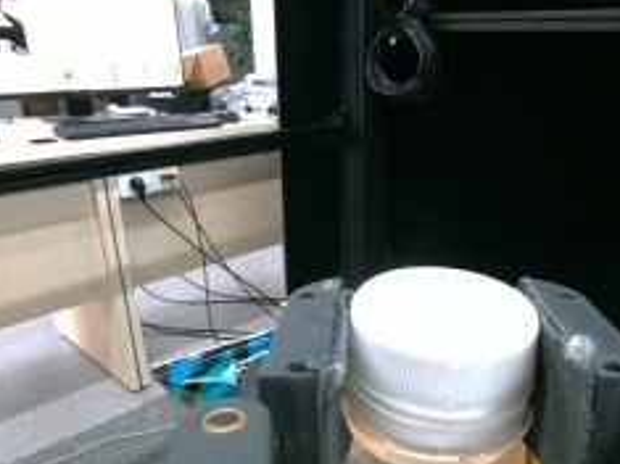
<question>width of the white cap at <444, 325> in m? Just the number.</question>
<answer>0.028</answer>
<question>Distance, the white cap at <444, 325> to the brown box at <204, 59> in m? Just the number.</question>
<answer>2.001</answer>
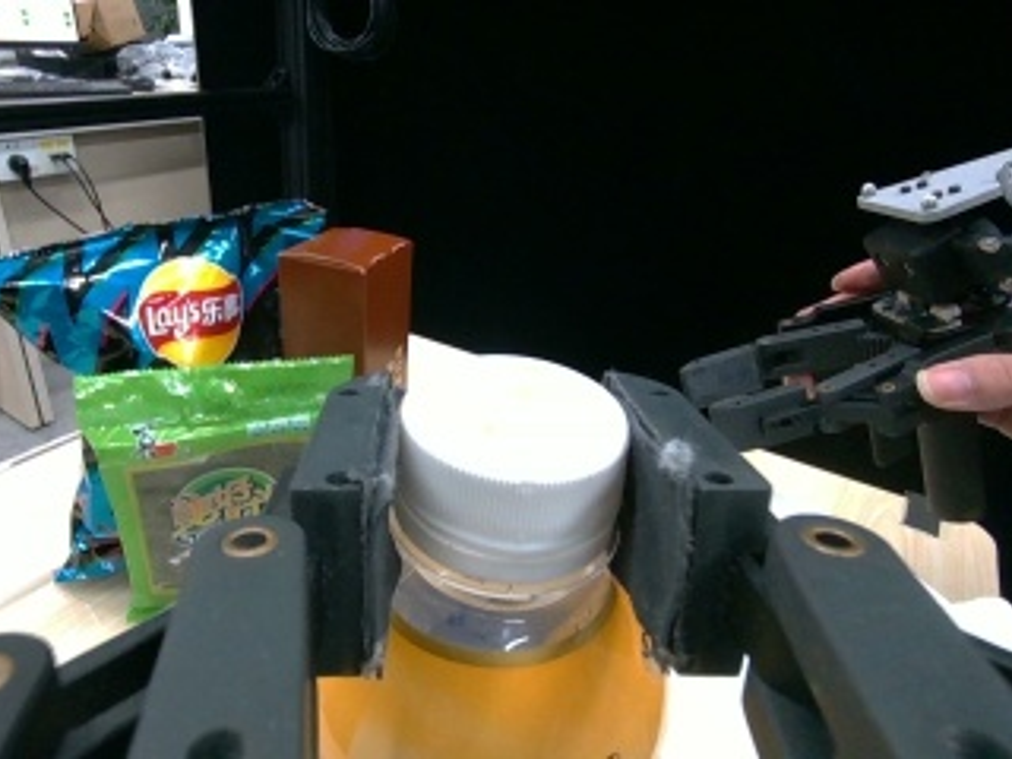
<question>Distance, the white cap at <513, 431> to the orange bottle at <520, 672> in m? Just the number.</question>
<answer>0.030</answer>
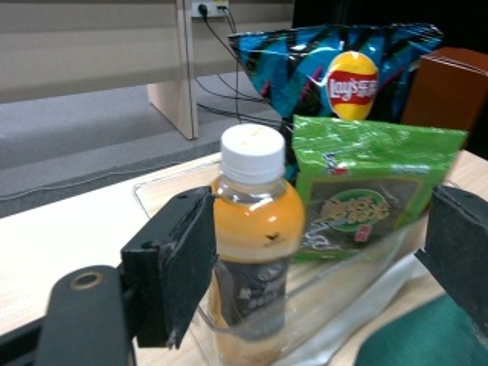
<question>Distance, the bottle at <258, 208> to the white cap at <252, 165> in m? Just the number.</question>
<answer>0.023</answer>
